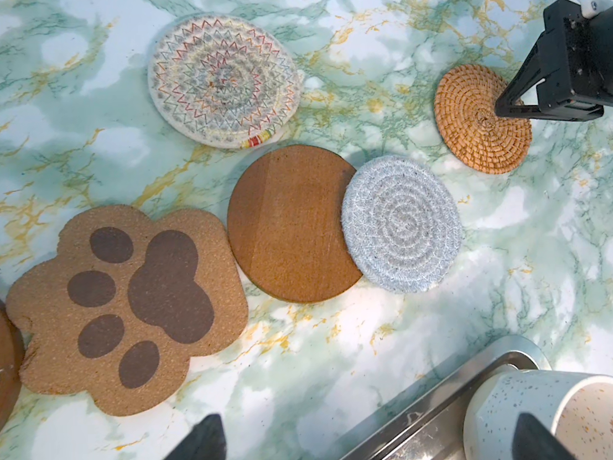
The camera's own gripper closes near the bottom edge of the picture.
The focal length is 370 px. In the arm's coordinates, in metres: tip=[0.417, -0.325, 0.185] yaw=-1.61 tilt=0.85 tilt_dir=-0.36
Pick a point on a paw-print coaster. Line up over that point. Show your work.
Paw-print coaster: pixel (135, 308)
Spot straight below the gripper: (277, 388)
Gap right in the picture ≈ -0.089 m
Gap up in the picture ≈ 0.045 m
Picture right, in the arm's axes = (cos(yaw), sin(yaw)) = (cos(-1.61), sin(-1.61)) = (-0.039, -0.999)
Picture up, in the arm's axes = (-sin(yaw), cos(yaw)) = (0.999, -0.039)
Move = gap right · picture right + gap up · picture up = -0.089 · (-0.039, -0.999) + 0.045 · (0.999, -0.039) = (0.048, 0.087) m
Target = tip + move = (0.417, -0.325) + (0.048, 0.087) = (0.465, -0.238) m
Distance to move = √(0.048² + 0.087²) = 0.099 m
Lined up before the move (within 0.02 m)? 0.099 ≥ 0.02, so no
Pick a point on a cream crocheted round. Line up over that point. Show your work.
Cream crocheted round: pixel (223, 78)
Spot straight below the gripper: (277, 388)
Gap right in the picture ≈ -0.055 m
Gap up in the picture ≈ 0.205 m
Picture right, in the arm's axes = (cos(yaw), sin(yaw)) = (cos(-1.61), sin(-1.61)) = (-0.039, -0.999)
Picture up, in the arm's axes = (-sin(yaw), cos(yaw)) = (0.999, -0.039)
Move = gap right · picture right + gap up · picture up = -0.055 · (-0.039, -0.999) + 0.205 · (0.999, -0.039) = (0.207, 0.047) m
Target = tip + move = (0.417, -0.325) + (0.207, 0.047) = (0.624, -0.278) m
Distance to move = √(0.207² + 0.047²) = 0.212 m
Lined up before the move (within 0.02 m)? 0.212 ≥ 0.02, so no
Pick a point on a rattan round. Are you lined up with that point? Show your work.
Rattan round: pixel (475, 134)
Spot straight below the gripper: (277, 388)
Gap right in the picture ≈ 0.165 m
Gap up in the picture ≈ 0.201 m
Picture right, in the arm's axes = (cos(yaw), sin(yaw)) = (cos(-1.61), sin(-1.61)) = (-0.039, -0.999)
Picture up, in the arm's axes = (-sin(yaw), cos(yaw)) = (0.999, -0.039)
Move = gap right · picture right + gap up · picture up = 0.165 · (-0.039, -0.999) + 0.201 · (0.999, -0.039) = (0.194, -0.173) m
Target = tip + move = (0.417, -0.325) + (0.194, -0.173) = (0.611, -0.498) m
Distance to move = √(0.194² + (-0.173)²) = 0.260 m
Lined up (within 0.02 m)? 0.260 ≥ 0.02, so no
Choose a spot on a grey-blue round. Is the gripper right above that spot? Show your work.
Grey-blue round: pixel (403, 222)
Spot straight below the gripper: (277, 388)
Gap right in the picture ≈ 0.088 m
Gap up in the picture ≈ 0.112 m
Picture right, in the arm's axes = (cos(yaw), sin(yaw)) = (cos(-1.61), sin(-1.61)) = (-0.039, -0.999)
Picture up, in the arm's axes = (-sin(yaw), cos(yaw)) = (0.999, -0.039)
Move = gap right · picture right + gap up · picture up = 0.088 · (-0.039, -0.999) + 0.112 · (0.999, -0.039) = (0.108, -0.092) m
Target = tip + move = (0.417, -0.325) + (0.108, -0.092) = (0.525, -0.417) m
Distance to move = √(0.108² + (-0.092)²) = 0.142 m
Lined up (within 0.02 m)? 0.142 ≥ 0.02, so no
